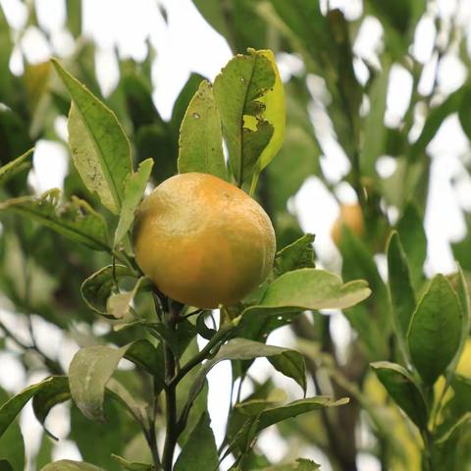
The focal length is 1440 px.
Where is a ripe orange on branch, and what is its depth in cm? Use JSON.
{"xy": [203, 240], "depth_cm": 60.7}
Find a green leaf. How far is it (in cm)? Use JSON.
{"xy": [96, 144], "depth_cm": 64.3}
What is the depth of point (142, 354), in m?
0.660
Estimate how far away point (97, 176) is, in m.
0.653
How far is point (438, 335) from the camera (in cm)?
74.4
